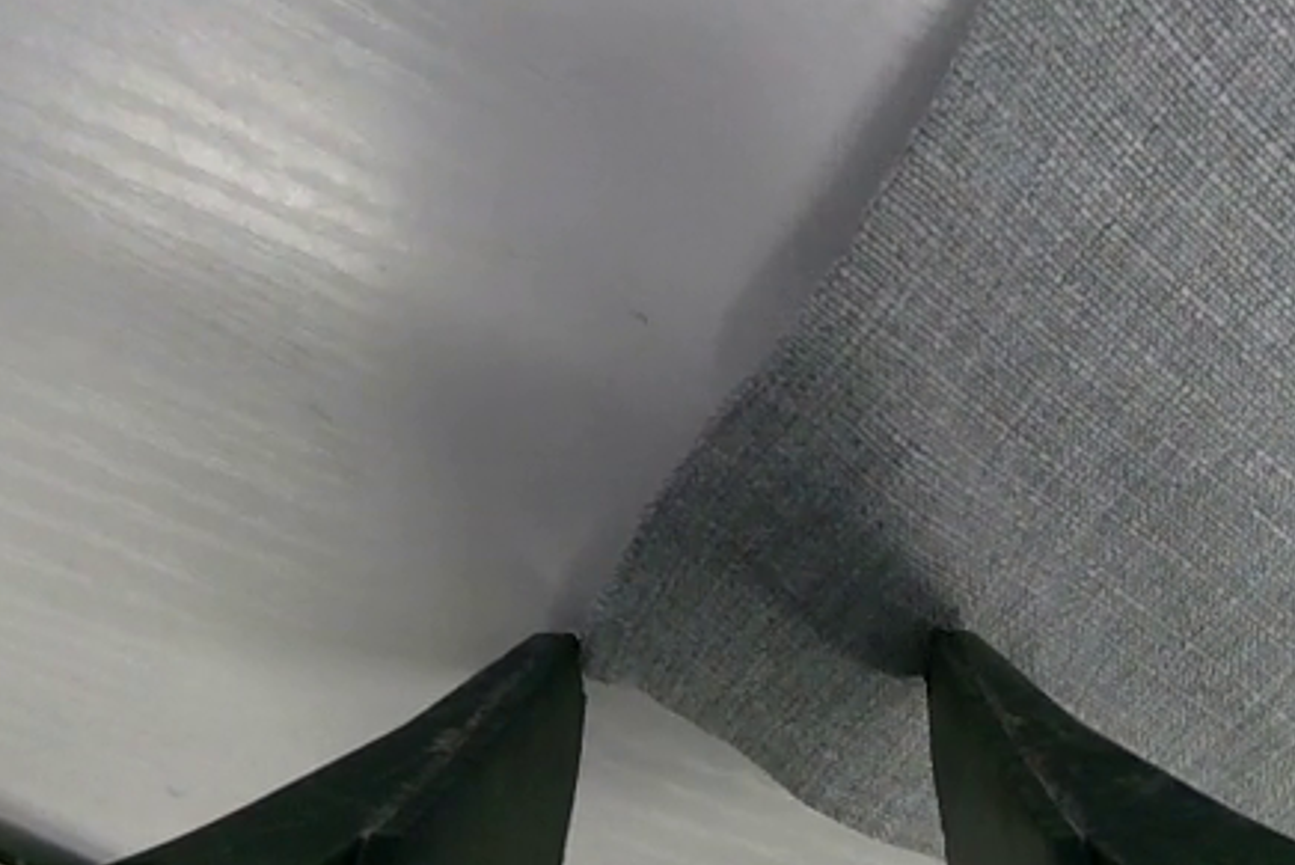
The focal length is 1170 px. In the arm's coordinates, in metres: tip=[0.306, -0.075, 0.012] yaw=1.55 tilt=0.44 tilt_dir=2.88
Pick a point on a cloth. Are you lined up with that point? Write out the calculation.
Cloth: pixel (1260, 364)
Spot straight below the gripper: (751, 644)
Error right in the image ≈ 0.062 m
Error up in the image ≈ 0.036 m
Image right, in the arm's axes = (cos(yaw), sin(yaw)) = (cos(1.55), sin(1.55)) = (0.021, 1.000)
Image up, in the arm's axes = (-sin(yaw), cos(yaw)) = (-1.000, 0.021)
Move = error right · image right + error up · image up = 0.062 · (0.021, 1.000) + 0.036 · (-1.000, 0.021) = (-0.035, 0.063) m
New position = tip + move = (0.306, -0.075) + (-0.035, 0.063) = (0.271, -0.012) m
Distance to move = √((-0.035)² + 0.063²) = 0.072 m
Lined up (within 0.02 m)? 0.072 ≥ 0.02, so no
